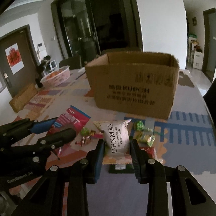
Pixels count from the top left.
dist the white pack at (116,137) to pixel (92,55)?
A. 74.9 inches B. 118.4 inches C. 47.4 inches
A
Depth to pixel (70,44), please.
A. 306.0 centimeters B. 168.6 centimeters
B
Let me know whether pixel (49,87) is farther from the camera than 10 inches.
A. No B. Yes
B
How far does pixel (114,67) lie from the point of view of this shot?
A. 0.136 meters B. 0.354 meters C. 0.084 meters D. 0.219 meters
D
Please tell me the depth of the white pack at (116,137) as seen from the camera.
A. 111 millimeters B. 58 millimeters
A
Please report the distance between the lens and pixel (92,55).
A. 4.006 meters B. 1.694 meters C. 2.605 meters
B
